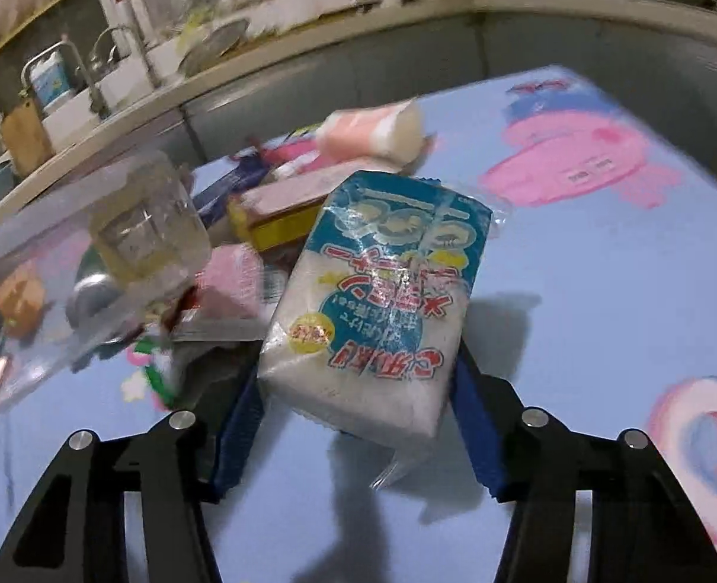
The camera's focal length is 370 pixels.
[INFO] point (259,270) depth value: 221 mm
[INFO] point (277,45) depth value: 637 mm
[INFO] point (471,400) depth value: 91 mm
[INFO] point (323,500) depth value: 144 mm
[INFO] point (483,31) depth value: 724 mm
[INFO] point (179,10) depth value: 943 mm
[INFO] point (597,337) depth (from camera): 154 mm
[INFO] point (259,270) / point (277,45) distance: 667 mm
